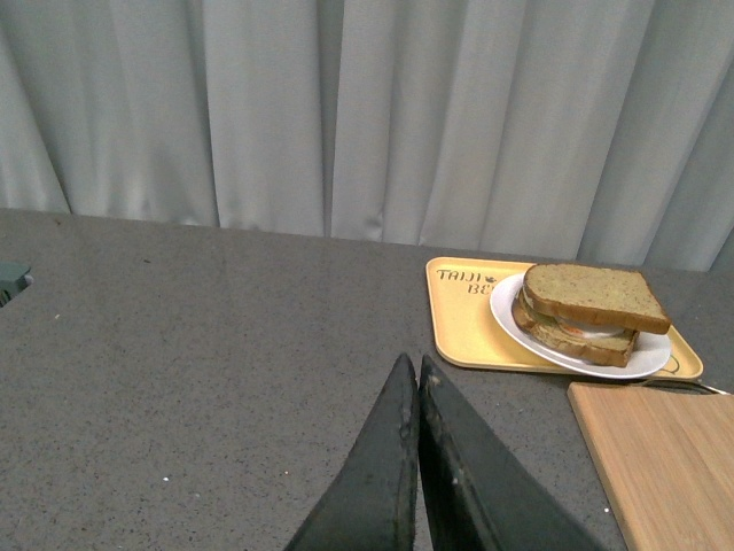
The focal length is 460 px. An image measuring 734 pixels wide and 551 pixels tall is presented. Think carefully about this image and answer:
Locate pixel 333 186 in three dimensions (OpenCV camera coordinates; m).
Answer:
(-0.051, -0.146, 0.699)

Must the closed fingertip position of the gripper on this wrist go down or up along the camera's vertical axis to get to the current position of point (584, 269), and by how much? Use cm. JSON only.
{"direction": "up", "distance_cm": 3.5}

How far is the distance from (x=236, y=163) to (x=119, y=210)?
23.4 centimetres

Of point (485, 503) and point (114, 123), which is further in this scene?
point (114, 123)

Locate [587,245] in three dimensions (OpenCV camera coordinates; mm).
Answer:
(360, -61, 742)

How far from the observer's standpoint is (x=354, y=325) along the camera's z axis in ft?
1.834

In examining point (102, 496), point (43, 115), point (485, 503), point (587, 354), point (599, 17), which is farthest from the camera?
point (43, 115)

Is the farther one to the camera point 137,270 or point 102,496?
point 137,270

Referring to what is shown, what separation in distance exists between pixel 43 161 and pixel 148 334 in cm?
40.2

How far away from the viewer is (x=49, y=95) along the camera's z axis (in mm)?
662

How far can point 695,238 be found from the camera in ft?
2.363

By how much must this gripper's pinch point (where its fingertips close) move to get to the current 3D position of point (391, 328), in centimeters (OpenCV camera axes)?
(2.0, 3.8, 45.5)

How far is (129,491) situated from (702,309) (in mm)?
735

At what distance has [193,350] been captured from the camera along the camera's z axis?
503 mm

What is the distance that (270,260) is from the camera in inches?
26.57

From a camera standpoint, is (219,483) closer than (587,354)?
Yes

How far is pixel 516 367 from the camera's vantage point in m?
0.495

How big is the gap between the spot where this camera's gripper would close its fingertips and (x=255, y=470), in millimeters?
329

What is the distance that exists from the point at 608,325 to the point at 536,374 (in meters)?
0.095

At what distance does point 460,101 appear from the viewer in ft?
1.975

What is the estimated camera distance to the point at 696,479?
0.387 metres

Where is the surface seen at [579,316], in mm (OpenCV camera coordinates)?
(229, 36, 490)

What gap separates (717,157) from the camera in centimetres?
65.1

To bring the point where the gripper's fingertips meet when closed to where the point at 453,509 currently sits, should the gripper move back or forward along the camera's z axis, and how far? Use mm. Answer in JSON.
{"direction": "back", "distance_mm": 33}

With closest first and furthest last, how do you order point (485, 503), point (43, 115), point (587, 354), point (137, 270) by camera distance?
point (485, 503) < point (587, 354) < point (137, 270) < point (43, 115)

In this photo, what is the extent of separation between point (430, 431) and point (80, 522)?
1.221 feet

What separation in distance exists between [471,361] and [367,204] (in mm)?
315
